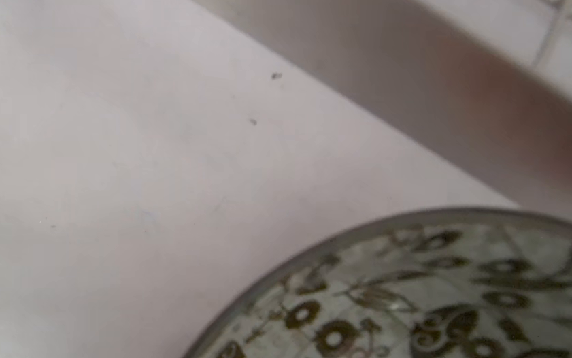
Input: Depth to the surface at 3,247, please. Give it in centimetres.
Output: 10 centimetres.
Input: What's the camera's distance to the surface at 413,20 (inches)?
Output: 3 inches.
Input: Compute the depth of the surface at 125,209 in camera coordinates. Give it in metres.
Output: 0.12 metres.
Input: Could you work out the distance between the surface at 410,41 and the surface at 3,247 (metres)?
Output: 0.10 metres.
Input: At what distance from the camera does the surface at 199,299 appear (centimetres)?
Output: 12 centimetres.
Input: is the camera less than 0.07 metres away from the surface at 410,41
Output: Nope.
